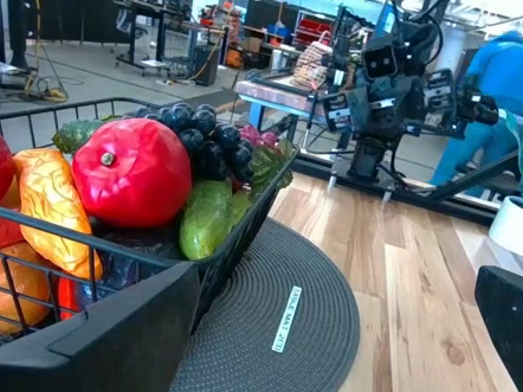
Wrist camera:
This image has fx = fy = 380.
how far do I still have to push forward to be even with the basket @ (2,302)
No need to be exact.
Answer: approx. 0.11 m
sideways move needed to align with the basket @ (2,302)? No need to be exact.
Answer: left 0.20 m
